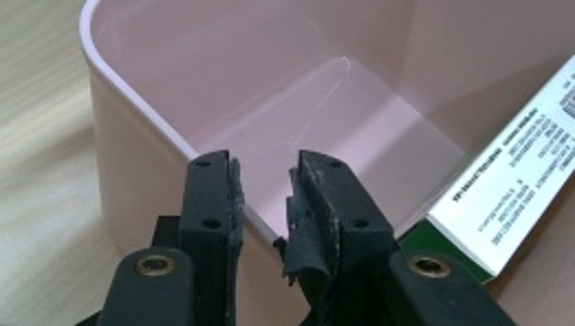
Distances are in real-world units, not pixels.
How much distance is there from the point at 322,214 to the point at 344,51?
256 millimetres

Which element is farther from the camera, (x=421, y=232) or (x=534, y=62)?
(x=534, y=62)

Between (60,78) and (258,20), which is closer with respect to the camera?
(258,20)

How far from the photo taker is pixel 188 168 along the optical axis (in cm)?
9.3

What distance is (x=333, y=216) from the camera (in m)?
0.083

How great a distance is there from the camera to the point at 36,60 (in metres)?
0.260

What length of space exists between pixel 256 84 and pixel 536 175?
0.470ft

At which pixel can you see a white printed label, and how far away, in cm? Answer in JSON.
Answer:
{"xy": [534, 159], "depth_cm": 19.3}

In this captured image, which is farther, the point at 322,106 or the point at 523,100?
the point at 322,106

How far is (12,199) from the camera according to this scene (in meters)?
0.215

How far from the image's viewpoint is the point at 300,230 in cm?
9.0

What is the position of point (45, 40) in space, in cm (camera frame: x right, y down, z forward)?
(-14.4, -7.3, 27.0)

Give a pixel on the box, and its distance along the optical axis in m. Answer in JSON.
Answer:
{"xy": [375, 60], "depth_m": 0.325}

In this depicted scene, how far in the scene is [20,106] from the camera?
0.242 meters

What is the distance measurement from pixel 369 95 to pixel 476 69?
0.066 meters

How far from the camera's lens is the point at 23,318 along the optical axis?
0.190 m

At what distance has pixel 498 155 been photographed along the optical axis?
0.189 metres

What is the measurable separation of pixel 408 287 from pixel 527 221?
0.124 metres

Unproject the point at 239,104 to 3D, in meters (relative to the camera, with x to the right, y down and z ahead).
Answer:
(-0.028, -0.033, 0.270)
